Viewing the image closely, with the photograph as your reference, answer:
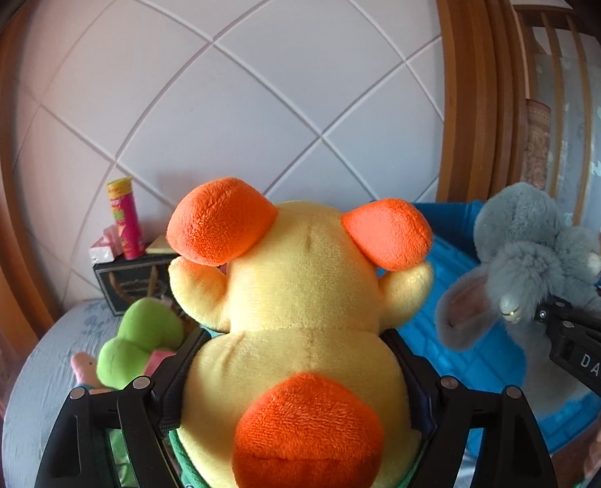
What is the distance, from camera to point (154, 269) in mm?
556

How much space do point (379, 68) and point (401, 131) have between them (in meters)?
0.23

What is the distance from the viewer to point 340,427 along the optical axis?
4.9 centimetres

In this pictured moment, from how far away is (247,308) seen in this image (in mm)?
86

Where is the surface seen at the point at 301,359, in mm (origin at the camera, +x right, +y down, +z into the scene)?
(1, 35, 70)

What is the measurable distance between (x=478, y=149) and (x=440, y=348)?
0.73m

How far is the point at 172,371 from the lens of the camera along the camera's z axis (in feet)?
0.23

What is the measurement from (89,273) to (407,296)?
93.4 centimetres

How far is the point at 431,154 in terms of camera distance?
0.79 metres

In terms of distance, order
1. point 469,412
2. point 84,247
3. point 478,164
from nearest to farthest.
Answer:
point 469,412, point 84,247, point 478,164

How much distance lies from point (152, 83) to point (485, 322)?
783 millimetres

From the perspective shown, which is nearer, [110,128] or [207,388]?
[207,388]

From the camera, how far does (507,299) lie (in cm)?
9.4

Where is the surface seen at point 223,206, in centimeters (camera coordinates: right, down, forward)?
(-2.8, -1.4, 8.7)

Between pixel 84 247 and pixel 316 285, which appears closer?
pixel 316 285

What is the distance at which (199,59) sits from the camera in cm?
48.8

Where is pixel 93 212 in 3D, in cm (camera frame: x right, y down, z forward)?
(-62.9, -11.0, 56.1)

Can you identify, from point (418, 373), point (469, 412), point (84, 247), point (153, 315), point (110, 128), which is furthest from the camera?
point (84, 247)

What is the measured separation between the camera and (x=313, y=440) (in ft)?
0.15

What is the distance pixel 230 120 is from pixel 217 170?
14.3 cm

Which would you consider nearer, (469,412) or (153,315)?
(469,412)

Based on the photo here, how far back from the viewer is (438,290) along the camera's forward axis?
0.34m

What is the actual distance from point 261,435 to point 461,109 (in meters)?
0.93
